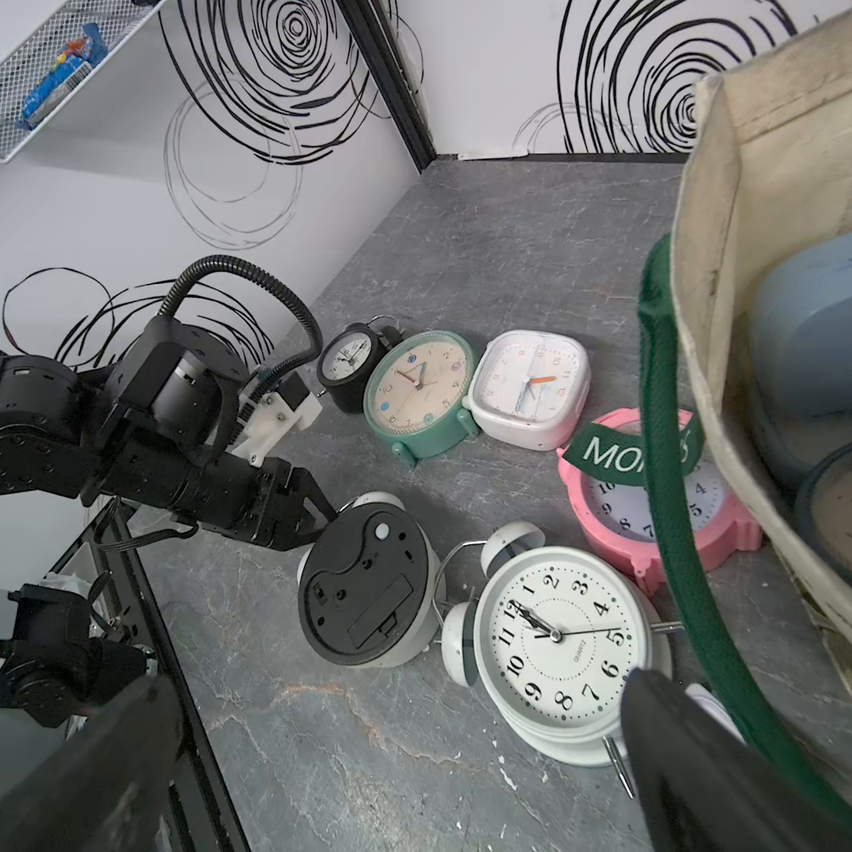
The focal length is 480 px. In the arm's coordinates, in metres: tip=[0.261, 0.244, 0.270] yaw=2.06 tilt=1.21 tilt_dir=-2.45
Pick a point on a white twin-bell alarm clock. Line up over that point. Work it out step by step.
White twin-bell alarm clock: pixel (365, 583)
Going straight down, the gripper lands at: (616, 798)
Gap right in the picture ≈ -0.137 m
Gap up in the picture ≈ 0.122 m
Picture right, in the arm's axes = (cos(yaw), sin(yaw)) = (cos(2.06), sin(2.06)) = (-0.470, 0.883)
Picture up, in the arm's axes = (-sin(yaw), cos(yaw)) = (-0.883, -0.470)
Move = gap right × picture right + gap up × picture up = -0.137 × (-0.470, 0.883) + 0.122 × (-0.883, -0.470) = (-0.043, -0.178) m
New position = tip + move = (0.261, 0.244) + (-0.043, -0.178) = (0.218, 0.066) m
Length of the move = √((-0.043)² + (-0.178)²) = 0.183 m
Lined up before moving (within 0.02 m)? 0.183 ≥ 0.02, so no
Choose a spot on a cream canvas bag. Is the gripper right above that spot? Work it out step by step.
Cream canvas bag: pixel (838, 148)
Going straight down, the gripper lands at: (616, 798)
Gap right in the picture ≈ 0.172 m
Gap up in the picture ≈ 0.192 m
Picture right, in the arm's axes = (cos(yaw), sin(yaw)) = (cos(2.06), sin(2.06)) = (-0.470, 0.883)
Picture up, in the arm's axes = (-sin(yaw), cos(yaw)) = (-0.883, -0.470)
Move = gap right × picture right + gap up × picture up = 0.172 × (-0.470, 0.883) + 0.192 × (-0.883, -0.470) = (-0.250, 0.062) m
New position = tip + move = (0.261, 0.244) + (-0.250, 0.062) = (0.011, 0.306) m
Length of the move = √((-0.250)² + 0.062²) = 0.258 m
Lined up (within 0.02 m)? 0.258 ≥ 0.02, so no
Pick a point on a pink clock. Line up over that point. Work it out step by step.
Pink clock: pixel (733, 530)
Going straight down, the gripper lands at: (616, 798)
Gap right in the picture ≈ 0.105 m
Gap up in the picture ≈ 0.118 m
Picture right, in the arm's axes = (cos(yaw), sin(yaw)) = (cos(2.06), sin(2.06)) = (-0.470, 0.883)
Picture up, in the arm's axes = (-sin(yaw), cos(yaw)) = (-0.883, -0.470)
Move = gap right × picture right + gap up × picture up = 0.105 × (-0.470, 0.883) + 0.118 × (-0.883, -0.470) = (-0.154, 0.037) m
New position = tip + move = (0.261, 0.244) + (-0.154, 0.037) = (0.107, 0.281) m
Length of the move = √((-0.154)² + 0.037²) = 0.158 m
Lined up before moving (within 0.02 m)? 0.158 ≥ 0.02, so no
